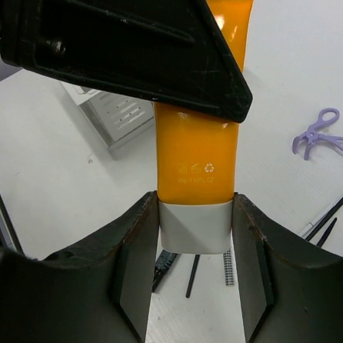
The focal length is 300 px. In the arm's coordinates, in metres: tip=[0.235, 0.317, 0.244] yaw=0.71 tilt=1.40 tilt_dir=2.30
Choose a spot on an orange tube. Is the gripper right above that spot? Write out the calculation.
Orange tube: at (197, 151)
Spot straight below the gripper: (195, 199)
Gap right in the picture: about 0.006 m
Gap up in the picture: about 0.008 m
Picture right, in the arm's axes = (cos(yaw), sin(yaw)) = (cos(0.71), sin(0.71)) = (0.758, 0.652)
Picture up, in the arm's axes = (-sin(yaw), cos(yaw)) = (-0.652, 0.758)
Move = gap right * picture right + gap up * picture up = 0.006 * (0.758, 0.652) + 0.008 * (-0.652, 0.758) = (-0.001, 0.010) m
New position = tip + move = (0.235, 0.317) + (-0.001, 0.010) = (0.234, 0.327) m
Length of the move = sqrt((-0.001)^2 + 0.010^2) = 0.010 m
Lined up (within 0.02 m)? 0.010 < 0.02, so yes
